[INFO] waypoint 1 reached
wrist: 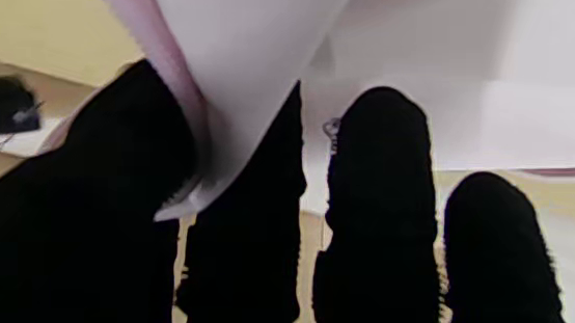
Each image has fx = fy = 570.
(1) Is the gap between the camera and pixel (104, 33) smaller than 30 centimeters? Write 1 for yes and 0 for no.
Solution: 0
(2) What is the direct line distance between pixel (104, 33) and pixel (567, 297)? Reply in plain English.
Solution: Pixel (104, 33) and pixel (567, 297) sit about 44.6 centimeters from each other.
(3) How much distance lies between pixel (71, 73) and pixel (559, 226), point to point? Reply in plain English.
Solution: Straight-line distance, pixel (71, 73) to pixel (559, 226): 50.3 centimeters.
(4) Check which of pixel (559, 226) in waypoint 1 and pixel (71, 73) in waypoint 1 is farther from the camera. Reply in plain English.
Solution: Of pixel (559, 226) in waypoint 1 and pixel (71, 73) in waypoint 1, the more remote from the camera is pixel (71, 73) in waypoint 1.
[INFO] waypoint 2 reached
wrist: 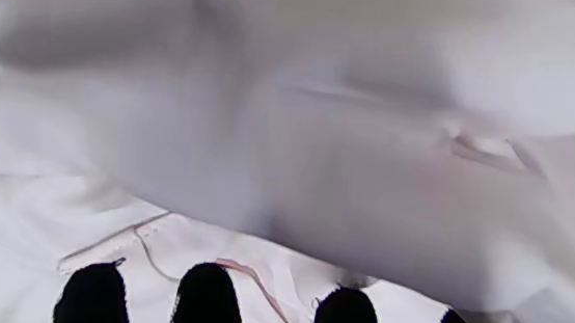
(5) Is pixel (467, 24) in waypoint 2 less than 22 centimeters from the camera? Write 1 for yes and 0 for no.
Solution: 1
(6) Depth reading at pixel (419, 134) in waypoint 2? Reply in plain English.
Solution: As far as I can tell, pixel (419, 134) in waypoint 2 is 11.5 centimeters from the camera.
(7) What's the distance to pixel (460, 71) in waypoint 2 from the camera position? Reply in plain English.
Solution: From the lens, pixel (460, 71) in waypoint 2 is about 11.3 centimeters away.
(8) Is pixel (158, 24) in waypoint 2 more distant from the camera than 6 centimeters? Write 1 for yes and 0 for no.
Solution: 1
